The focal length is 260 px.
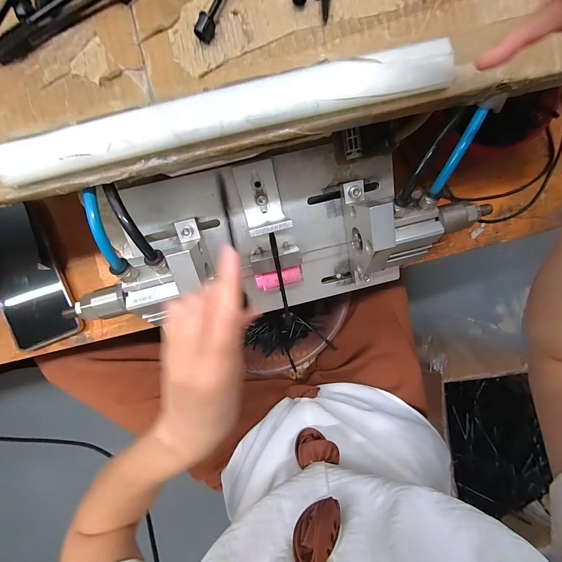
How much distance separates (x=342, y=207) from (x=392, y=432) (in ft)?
0.995

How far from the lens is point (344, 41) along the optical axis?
0.173 m

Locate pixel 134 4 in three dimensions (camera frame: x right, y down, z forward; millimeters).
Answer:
(-96, -180, 173)

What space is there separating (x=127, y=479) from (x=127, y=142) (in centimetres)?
28.7

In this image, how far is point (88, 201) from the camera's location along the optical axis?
0.187 meters

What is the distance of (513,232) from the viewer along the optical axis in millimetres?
322

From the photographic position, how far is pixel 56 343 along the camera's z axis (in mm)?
317

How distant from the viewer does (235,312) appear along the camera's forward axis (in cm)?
16.9

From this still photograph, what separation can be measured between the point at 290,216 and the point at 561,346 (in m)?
0.262

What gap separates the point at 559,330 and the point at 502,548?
0.166m

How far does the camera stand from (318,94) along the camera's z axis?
16.3 cm

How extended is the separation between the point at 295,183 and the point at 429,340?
2.161 feet

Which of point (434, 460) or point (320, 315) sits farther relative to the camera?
point (320, 315)

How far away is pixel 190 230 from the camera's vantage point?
0.253 meters

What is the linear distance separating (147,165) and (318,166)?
156 millimetres

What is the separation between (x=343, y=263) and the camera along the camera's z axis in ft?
0.975

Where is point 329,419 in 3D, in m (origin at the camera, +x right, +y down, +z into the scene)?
(0.065, 0.188, 0.361)

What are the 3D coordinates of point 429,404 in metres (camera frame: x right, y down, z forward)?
(0.340, 0.282, 0.604)

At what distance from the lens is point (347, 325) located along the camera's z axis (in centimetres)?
49.5

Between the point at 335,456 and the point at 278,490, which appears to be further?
the point at 335,456

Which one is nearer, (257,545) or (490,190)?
(257,545)

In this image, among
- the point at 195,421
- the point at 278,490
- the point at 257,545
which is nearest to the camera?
the point at 195,421

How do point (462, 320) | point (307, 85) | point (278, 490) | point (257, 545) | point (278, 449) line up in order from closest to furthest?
point (307, 85) → point (257, 545) → point (278, 490) → point (278, 449) → point (462, 320)
